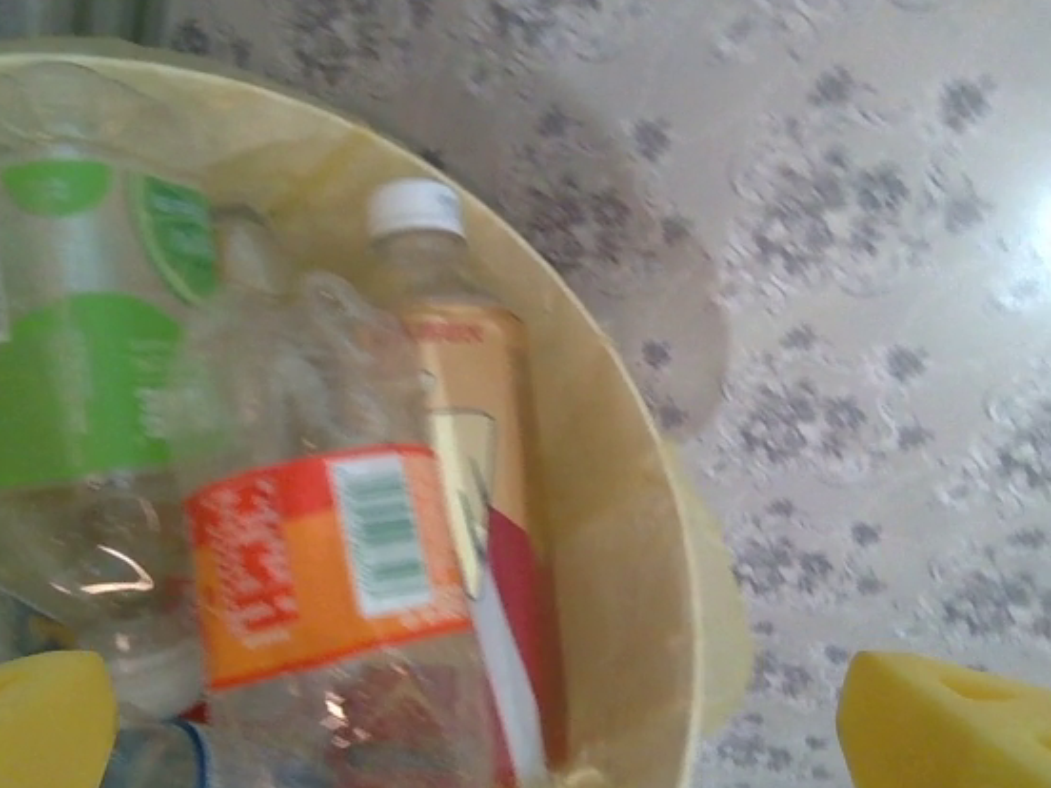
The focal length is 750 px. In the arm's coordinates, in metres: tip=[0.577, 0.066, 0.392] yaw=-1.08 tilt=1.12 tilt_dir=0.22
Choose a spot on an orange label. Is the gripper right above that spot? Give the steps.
Orange label: pixel (332, 566)
Going straight down, the gripper lands at: (299, 775)
Gap right in the image ≈ -0.004 m
Gap up in the image ≈ 0.035 m
Image right, in the arm's axes = (cos(yaw), sin(yaw)) = (cos(-1.08), sin(-1.08)) = (0.471, -0.882)
Image up, in the arm's axes = (-sin(yaw), cos(yaw)) = (0.882, 0.471)
Move = gap right × image right + gap up × image up = -0.004 × (0.471, -0.882) + 0.035 × (0.882, 0.471) = (0.029, 0.020) m
Target = tip + move = (0.577, 0.066) + (0.029, 0.020) = (0.606, 0.086) m
Distance to move = √(0.029² + 0.020²) = 0.035 m
Lined up (within 0.02 m)? 0.035 ≥ 0.02, so no
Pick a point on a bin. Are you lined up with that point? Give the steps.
Bin: pixel (655, 528)
Going straight down, the gripper lands at: (299, 775)
Gap right in the image ≈ 0.100 m
Gap up in the image ≈ 0.075 m
Image right, in the arm's axes = (cos(yaw), sin(yaw)) = (cos(-1.08), sin(-1.08)) = (0.471, -0.882)
Image up, in the arm's axes = (-sin(yaw), cos(yaw)) = (0.882, 0.471)
Move = gap right × image right + gap up × image up = 0.100 × (0.471, -0.882) + 0.075 × (0.882, 0.471) = (0.113, -0.053) m
Target = tip + move = (0.577, 0.066) + (0.113, -0.053) = (0.690, 0.013) m
Distance to move = √(0.113² + (-0.053)²) = 0.125 m
Lined up (within 0.02 m)? 0.125 ≥ 0.02, so no
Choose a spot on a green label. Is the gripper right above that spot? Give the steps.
Green label: pixel (56, 337)
Going straight down, the gripper lands at: (299, 775)
Gap right in the image ≈ -0.068 m
Gap up in the image ≈ 0.086 m
Image right, in the arm's axes = (cos(yaw), sin(yaw)) = (cos(-1.08), sin(-1.08)) = (0.471, -0.882)
Image up, in the arm's axes = (-sin(yaw), cos(yaw)) = (0.882, 0.471)
Move = gap right × image right + gap up × image up = -0.068 × (0.471, -0.882) + 0.086 × (0.882, 0.471) = (0.044, 0.100) m
Target = tip + move = (0.577, 0.066) + (0.044, 0.100) = (0.621, 0.166) m
Distance to move = √(0.044² + 0.100²) = 0.109 m
Lined up (within 0.02 m)? 0.109 ≥ 0.02, so no
